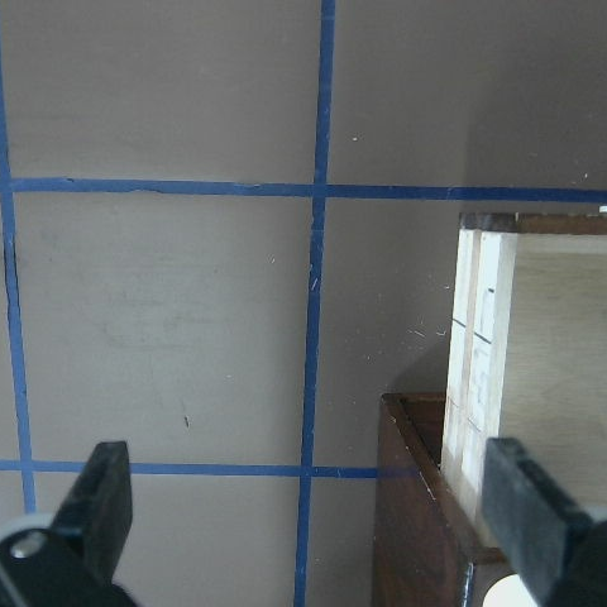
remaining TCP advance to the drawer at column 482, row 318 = 6.3 in
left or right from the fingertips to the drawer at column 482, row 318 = right
